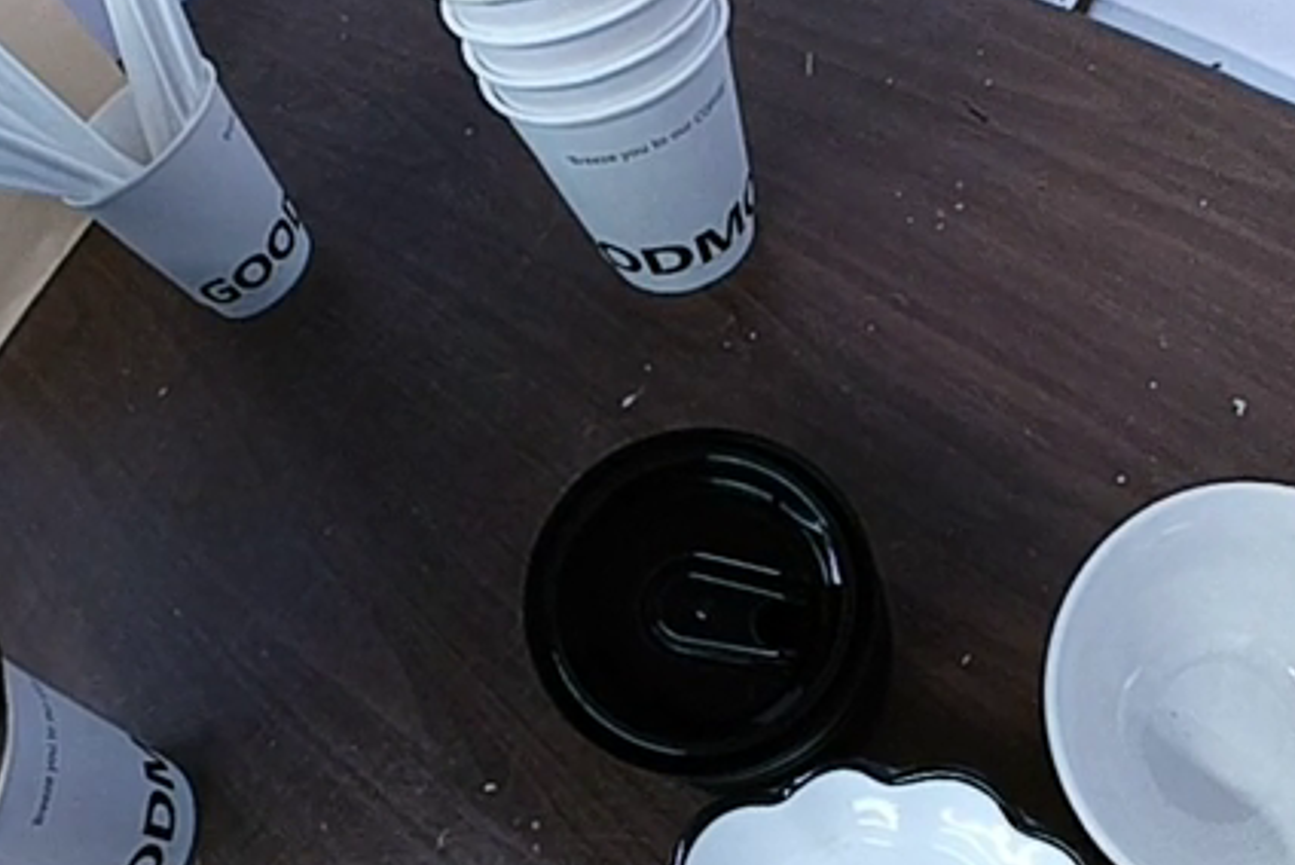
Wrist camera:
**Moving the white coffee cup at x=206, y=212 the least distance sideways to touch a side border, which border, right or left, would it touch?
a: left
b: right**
a

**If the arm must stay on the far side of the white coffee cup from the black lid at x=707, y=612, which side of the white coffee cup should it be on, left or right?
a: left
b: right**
a

